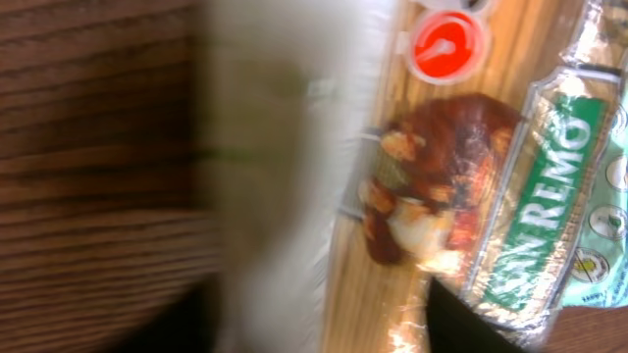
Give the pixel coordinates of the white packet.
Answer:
(265, 196)

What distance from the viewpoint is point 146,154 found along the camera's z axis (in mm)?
107

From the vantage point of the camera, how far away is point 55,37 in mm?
92

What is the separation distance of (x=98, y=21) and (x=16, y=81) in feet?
0.099

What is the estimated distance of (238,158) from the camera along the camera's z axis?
0.114 metres

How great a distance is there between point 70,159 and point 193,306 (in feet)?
0.229

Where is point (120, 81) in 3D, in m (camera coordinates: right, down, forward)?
(-0.061, -0.030, 0.099)

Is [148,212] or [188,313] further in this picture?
[148,212]

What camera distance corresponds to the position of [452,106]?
0.279ft

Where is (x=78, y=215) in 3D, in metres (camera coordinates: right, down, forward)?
(-0.081, 0.013, 0.108)

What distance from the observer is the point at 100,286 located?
0.117m

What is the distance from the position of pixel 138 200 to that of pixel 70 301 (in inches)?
1.87

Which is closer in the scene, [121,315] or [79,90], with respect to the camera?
[79,90]

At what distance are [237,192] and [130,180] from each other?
0.036 m

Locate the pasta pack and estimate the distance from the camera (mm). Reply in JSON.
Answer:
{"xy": [431, 186], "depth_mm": 90}

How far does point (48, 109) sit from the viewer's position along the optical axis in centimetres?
9.7

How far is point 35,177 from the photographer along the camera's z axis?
10.2 cm

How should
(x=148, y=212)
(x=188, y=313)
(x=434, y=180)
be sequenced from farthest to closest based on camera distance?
(x=148, y=212), (x=434, y=180), (x=188, y=313)

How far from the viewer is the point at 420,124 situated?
86 millimetres
